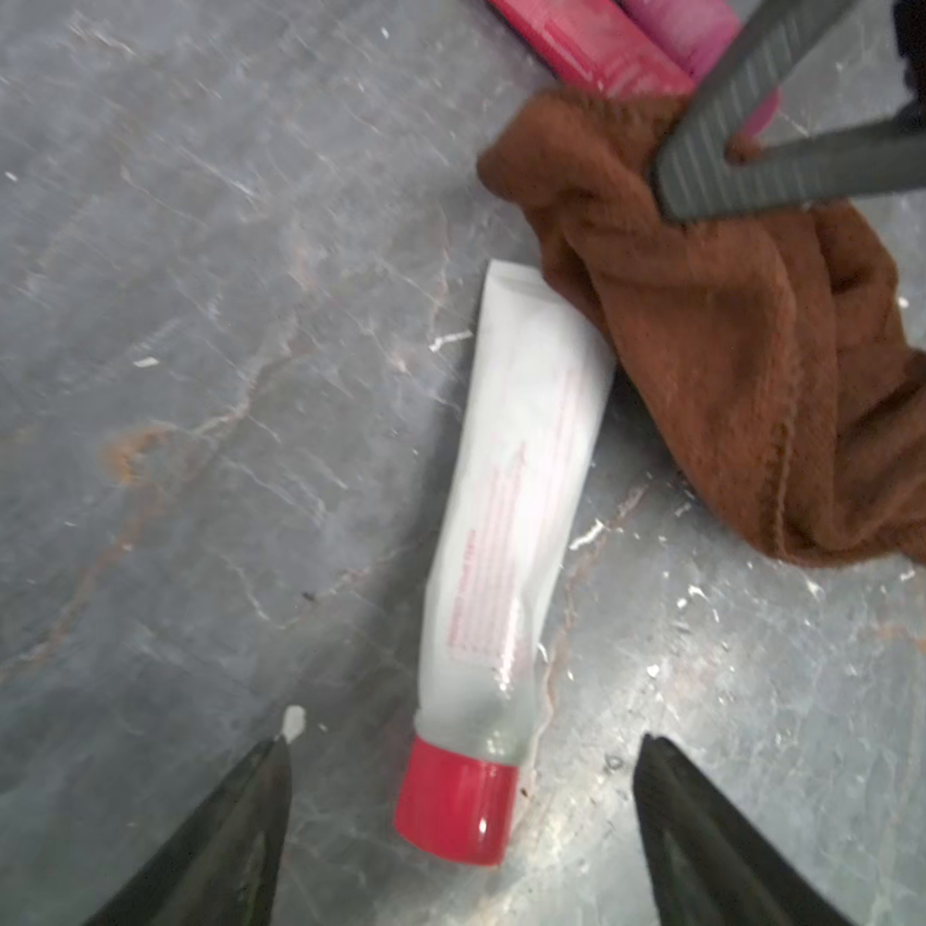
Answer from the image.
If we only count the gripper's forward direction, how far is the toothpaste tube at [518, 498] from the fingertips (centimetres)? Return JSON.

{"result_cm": 5.4}

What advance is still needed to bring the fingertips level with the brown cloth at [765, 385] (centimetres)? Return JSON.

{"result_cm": 6.3}

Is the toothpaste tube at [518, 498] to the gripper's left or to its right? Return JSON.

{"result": "right"}

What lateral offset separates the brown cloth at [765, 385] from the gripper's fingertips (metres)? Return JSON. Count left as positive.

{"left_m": -0.077}

